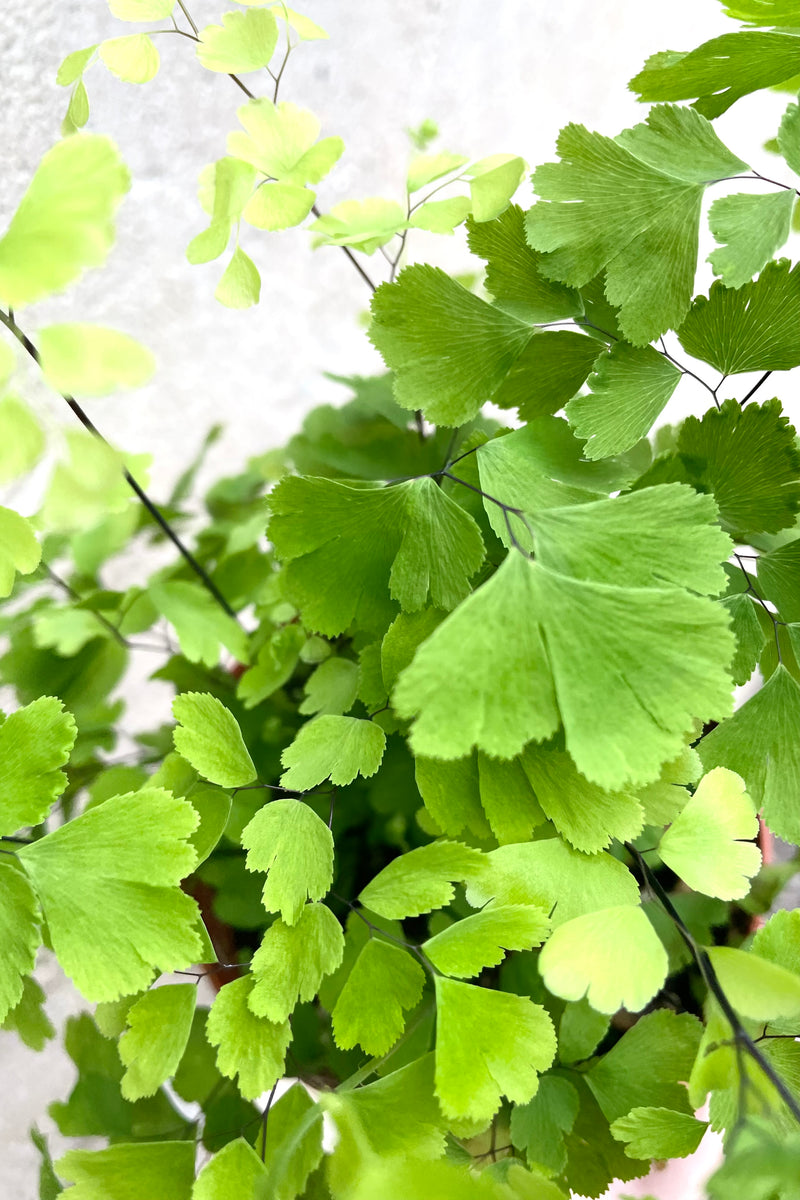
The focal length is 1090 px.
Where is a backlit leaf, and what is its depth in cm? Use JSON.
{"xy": [119, 890], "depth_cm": 10.5}
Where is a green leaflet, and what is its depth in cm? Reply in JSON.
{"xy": [590, 689], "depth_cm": 9.7}
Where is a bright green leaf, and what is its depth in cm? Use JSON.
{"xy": [630, 214], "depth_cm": 11.5}
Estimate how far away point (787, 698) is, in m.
0.122
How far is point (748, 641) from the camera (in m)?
0.121
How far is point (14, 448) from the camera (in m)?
0.100
